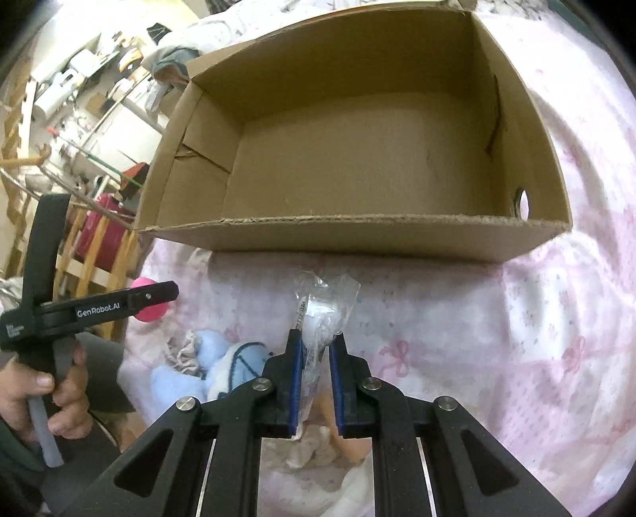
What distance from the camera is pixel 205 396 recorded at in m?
0.135

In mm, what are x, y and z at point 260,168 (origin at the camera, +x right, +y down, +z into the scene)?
(-59, -116, 240)

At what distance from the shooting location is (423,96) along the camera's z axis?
175 millimetres

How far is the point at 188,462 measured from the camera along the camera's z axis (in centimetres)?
4.4

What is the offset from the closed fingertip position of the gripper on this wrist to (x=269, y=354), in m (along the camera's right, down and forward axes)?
(-0.035, 0.020, 0.039)

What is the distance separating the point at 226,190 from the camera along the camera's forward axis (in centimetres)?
25.7

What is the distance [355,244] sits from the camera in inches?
5.26

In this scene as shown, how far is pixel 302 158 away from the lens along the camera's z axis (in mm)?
219

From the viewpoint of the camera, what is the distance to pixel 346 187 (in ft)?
0.638

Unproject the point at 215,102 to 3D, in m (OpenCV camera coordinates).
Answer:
(-0.115, -0.199, 0.212)

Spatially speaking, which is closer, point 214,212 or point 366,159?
point 366,159

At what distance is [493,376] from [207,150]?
316 mm

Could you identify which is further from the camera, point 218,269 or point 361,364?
point 218,269

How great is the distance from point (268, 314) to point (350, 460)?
4.80 inches

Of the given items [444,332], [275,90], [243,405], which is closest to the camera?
[243,405]

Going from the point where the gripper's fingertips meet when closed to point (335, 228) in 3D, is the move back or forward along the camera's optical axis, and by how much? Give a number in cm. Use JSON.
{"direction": "back", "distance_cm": 2.6}

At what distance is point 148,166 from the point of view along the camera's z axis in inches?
49.51

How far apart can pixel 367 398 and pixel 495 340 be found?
96mm

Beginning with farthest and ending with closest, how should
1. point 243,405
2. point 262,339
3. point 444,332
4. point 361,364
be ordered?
point 262,339, point 444,332, point 361,364, point 243,405

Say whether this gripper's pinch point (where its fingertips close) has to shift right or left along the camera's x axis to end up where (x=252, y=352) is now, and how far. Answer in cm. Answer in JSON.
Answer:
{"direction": "left", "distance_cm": 4.3}

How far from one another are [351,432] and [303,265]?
0.136 meters

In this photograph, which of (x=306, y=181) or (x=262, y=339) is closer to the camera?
(x=262, y=339)

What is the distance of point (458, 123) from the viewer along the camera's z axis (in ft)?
0.526

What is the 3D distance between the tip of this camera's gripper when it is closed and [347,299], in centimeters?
2.9

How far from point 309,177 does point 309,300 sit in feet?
0.423

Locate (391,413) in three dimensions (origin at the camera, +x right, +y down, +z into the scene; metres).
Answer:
(0.022, 0.040, 0.061)

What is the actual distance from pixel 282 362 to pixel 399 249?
0.287ft
